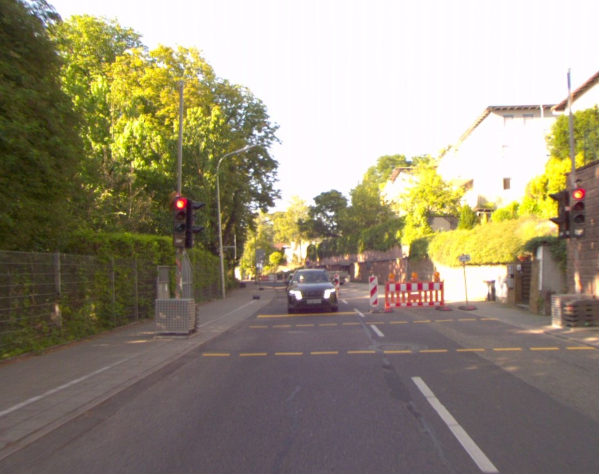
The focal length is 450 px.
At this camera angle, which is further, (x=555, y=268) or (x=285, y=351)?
(x=555, y=268)

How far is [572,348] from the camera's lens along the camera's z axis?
849cm

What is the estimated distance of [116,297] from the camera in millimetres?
12395

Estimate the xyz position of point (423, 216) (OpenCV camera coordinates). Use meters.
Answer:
(9.58, -1.44, 34.53)

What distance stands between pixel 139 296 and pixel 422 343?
8.76m

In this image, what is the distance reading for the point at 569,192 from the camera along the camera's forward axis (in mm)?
10219

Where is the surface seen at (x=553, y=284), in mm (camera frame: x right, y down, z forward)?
(7607, 1425, 13087)

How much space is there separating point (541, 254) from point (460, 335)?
15.8ft

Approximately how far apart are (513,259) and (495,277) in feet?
9.08

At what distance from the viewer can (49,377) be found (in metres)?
7.19

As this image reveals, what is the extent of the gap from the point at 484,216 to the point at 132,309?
27392 mm

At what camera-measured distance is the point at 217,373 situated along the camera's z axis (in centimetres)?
750

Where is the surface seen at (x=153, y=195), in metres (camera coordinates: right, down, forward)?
(-7.55, -2.09, 24.51)

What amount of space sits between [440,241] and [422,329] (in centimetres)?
1652

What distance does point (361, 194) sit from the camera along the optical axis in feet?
178

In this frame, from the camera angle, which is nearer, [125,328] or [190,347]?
[190,347]

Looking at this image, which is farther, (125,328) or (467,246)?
(467,246)

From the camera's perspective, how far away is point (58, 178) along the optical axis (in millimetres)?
9294

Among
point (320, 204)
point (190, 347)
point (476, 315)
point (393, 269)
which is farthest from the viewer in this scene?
point (320, 204)

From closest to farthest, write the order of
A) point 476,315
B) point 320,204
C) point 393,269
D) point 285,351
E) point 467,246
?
point 285,351
point 476,315
point 467,246
point 393,269
point 320,204

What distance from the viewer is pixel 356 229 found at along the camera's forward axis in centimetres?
6532

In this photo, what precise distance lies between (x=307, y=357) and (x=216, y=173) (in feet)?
56.9

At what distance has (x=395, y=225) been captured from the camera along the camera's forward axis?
40.8m
